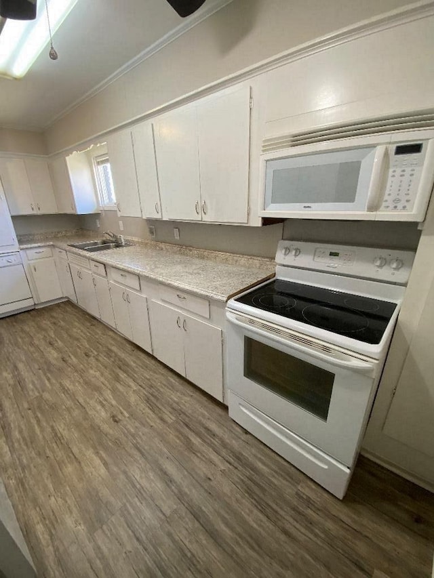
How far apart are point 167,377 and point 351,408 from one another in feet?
4.99

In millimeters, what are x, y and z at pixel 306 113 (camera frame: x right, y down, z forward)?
(447, -874, 1147)

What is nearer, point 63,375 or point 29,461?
point 29,461

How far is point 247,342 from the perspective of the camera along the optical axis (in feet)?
4.40

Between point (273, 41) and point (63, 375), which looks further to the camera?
point (63, 375)

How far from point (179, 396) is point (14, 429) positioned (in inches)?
46.0

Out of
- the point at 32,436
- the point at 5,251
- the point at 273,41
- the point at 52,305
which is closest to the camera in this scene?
the point at 273,41

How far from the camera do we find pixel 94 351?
8.12ft

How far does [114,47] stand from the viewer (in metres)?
1.85

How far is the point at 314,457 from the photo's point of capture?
122cm

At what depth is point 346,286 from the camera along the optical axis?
53.0 inches

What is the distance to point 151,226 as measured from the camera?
105 inches

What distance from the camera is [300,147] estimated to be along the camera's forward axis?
112cm

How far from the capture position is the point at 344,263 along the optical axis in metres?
1.34

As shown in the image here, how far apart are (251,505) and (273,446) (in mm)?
315

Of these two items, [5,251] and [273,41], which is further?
[5,251]

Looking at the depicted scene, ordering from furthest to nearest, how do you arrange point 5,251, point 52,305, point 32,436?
point 52,305
point 5,251
point 32,436

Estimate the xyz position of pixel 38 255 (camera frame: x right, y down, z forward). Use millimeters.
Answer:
(-2580, -491, 3344)

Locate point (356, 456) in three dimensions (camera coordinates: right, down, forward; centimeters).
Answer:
(69, 83, 114)

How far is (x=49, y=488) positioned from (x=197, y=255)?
189 cm

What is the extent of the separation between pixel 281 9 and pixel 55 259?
3737 mm

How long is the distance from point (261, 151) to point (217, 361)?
4.41ft

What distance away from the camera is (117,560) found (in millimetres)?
1021
